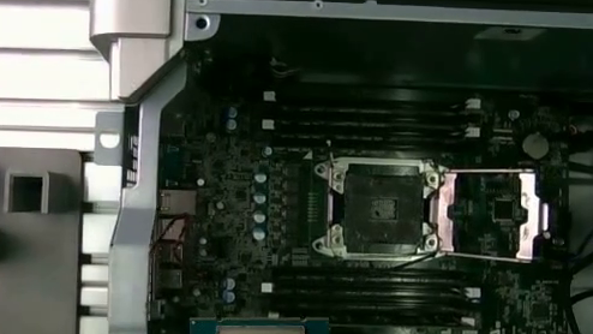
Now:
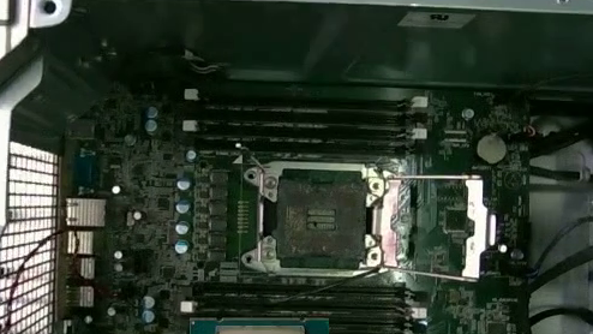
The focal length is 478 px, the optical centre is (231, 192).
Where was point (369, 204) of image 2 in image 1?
[425, 196]
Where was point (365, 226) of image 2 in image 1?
[423, 215]
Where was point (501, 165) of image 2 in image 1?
[543, 160]
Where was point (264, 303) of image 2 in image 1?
[332, 285]
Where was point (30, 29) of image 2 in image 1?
[184, 42]
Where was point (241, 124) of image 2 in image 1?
[311, 123]
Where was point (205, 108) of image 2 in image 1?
[280, 109]
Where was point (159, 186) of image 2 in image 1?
[236, 179]
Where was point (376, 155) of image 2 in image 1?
[430, 151]
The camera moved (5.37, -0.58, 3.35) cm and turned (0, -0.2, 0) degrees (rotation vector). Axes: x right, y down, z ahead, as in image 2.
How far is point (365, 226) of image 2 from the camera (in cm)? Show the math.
In image 1: (423, 215)
Lens distortion: small
Corrected for the turn = (423, 215) rotated by (0, 0.2, 0) degrees = (425, 215)
Parallax in x = 425 − 365 = 60 px
Pixels from centre = 425 − 231 = 194 px
Depth = (focal length × move right − pixels from centre × move ahead) ÷ parallax = (478 × 5.37 − 194 × 3.35) ÷ 60 = (2566.86 − 649.9) ÷ 60 = 1916.96 ÷ 60 = 31.9 cm
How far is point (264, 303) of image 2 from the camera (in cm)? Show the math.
In image 1: (332, 285)
Lens distortion: small
Corrected for the turn = (332, 285) rotated by (0, 0.2, 0) degrees = (334, 285)
Parallax in x = 334 − 264 = 70 px
Pixels from centre = 334 − 231 = 103 px
Depth = (focal length × move right − pixels from centre × move ahead) ÷ parallax = (478 × 5.37 − 103 × 3.35) ÷ 70 = (2566.86 − 345.05) ÷ 70 = 2221.81 ÷ 70 = 31.7 cm
